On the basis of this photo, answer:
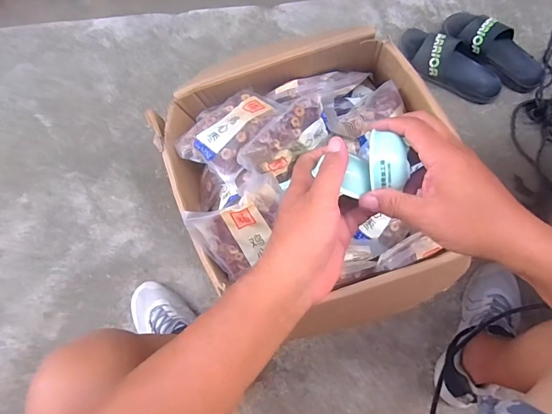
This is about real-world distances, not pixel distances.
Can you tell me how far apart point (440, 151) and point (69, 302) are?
865mm

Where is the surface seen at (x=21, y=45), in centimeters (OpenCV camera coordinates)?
(-68.7, -44.0, 105.3)

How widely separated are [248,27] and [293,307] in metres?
0.900

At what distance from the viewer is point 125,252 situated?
90.0 cm

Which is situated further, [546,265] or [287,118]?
[287,118]

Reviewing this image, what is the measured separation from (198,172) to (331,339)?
45.1 centimetres

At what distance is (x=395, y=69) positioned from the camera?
0.586 metres

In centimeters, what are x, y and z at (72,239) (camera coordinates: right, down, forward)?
(-46.2, 7.2, 91.3)

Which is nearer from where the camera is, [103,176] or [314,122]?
[314,122]

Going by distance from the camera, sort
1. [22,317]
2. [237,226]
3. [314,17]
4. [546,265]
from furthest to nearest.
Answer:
[314,17]
[22,317]
[237,226]
[546,265]

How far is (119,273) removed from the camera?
2.924ft

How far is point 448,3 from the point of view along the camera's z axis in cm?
95.9

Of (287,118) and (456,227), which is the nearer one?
(456,227)

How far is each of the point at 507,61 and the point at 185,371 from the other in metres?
0.968

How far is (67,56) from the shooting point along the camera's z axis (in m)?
1.033

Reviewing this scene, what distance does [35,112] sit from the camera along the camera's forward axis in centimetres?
99.8

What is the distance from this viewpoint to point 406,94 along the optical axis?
1.968ft

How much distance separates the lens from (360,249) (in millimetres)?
594

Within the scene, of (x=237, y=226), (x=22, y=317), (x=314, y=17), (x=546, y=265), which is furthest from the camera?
(x=314, y=17)

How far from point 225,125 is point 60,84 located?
67.9cm

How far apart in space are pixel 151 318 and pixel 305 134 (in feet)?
1.643

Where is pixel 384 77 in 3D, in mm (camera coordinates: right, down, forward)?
(190, -226, 647)

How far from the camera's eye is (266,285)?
1.004 ft
